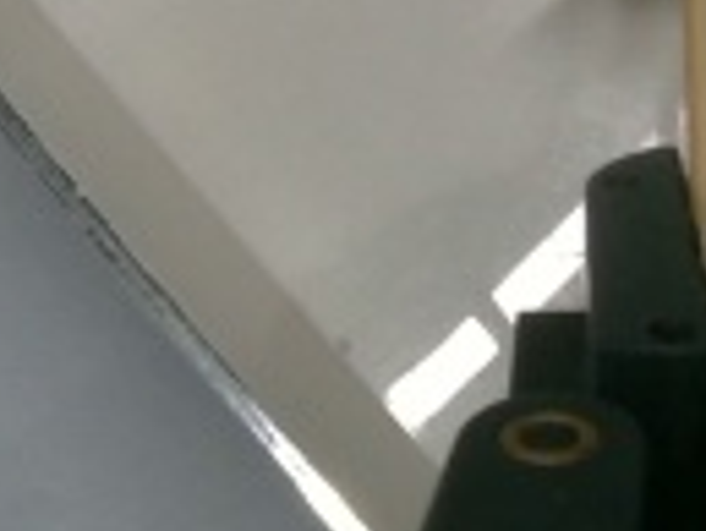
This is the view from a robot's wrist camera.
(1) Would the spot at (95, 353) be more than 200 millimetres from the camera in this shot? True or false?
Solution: False
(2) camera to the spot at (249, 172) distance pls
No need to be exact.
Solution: About 122 millimetres
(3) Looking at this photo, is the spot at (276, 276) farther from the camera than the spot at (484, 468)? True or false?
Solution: True
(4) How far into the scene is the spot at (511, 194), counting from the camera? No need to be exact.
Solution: About 117 millimetres
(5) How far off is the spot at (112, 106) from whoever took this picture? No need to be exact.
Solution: About 125 millimetres
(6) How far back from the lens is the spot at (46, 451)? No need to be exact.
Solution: About 120 millimetres
